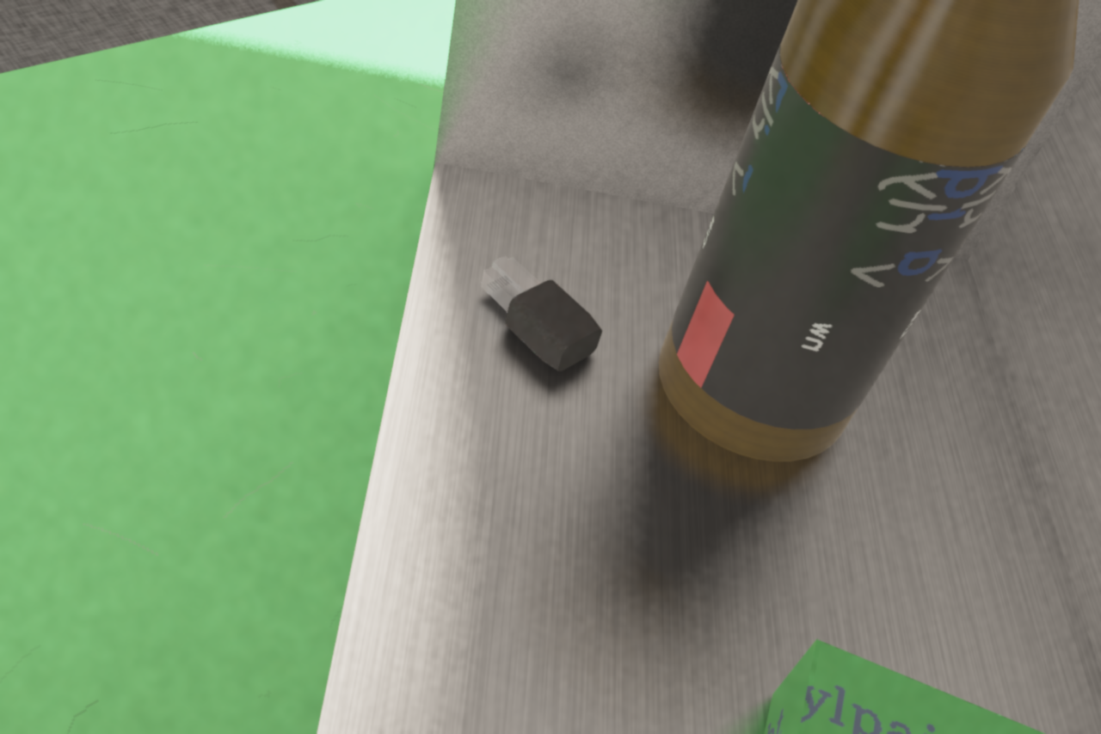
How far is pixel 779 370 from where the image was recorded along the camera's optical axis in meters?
0.271

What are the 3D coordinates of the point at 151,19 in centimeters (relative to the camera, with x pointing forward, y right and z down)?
(168.9, -64.1, -55.9)

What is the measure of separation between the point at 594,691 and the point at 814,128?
135 millimetres

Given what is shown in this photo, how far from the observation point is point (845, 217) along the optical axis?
9.22 inches

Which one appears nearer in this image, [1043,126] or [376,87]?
[1043,126]

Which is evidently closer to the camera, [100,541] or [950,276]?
[100,541]

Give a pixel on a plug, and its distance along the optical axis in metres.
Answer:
(542, 315), 0.301 metres

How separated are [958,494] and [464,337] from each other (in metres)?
0.150

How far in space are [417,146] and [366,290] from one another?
0.077 meters

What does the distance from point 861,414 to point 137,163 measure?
0.803 feet

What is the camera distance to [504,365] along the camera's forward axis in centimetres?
30.3

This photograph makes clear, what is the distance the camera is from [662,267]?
344 mm

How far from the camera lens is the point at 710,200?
1.195 ft

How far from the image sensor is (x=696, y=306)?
284 millimetres

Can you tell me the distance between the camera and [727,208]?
0.264m

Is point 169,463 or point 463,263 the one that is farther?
point 463,263

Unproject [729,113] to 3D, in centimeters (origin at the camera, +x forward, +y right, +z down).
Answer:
(33.8, 5.8, -8.2)

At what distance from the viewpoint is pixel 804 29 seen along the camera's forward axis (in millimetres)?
225
